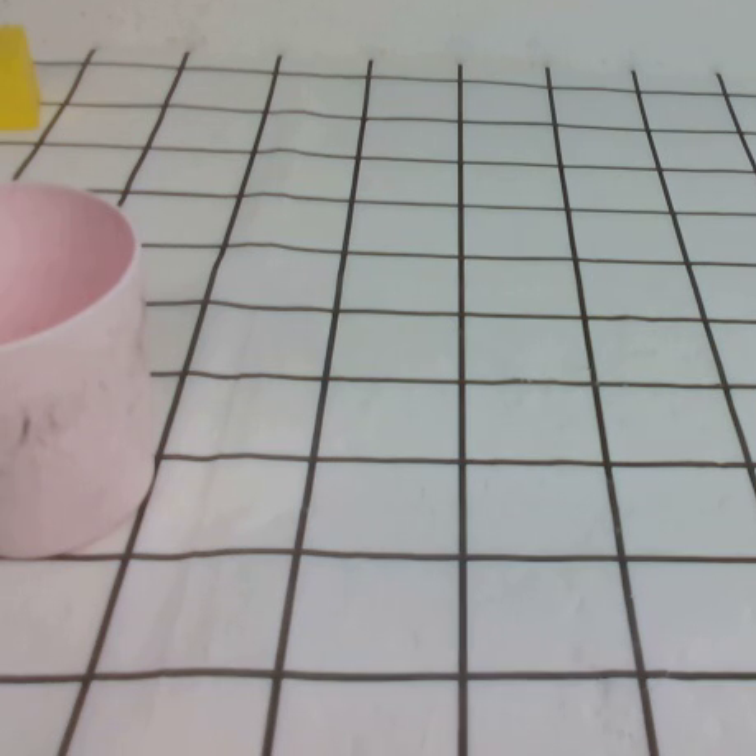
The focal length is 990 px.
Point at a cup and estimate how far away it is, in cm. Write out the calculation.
Position in the image: (78, 443)
Edge pixels: (77, 191), (77, 547)
Size in pixels = 547 - 191 = 356 px
True size ≈ 11.2 cm
Distance = focal length × true size / size in pixels = 990 × 11.2 / 356 = 31.1 cm
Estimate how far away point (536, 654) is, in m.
0.287
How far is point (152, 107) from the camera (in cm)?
49.5
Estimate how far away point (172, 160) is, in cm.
46.2
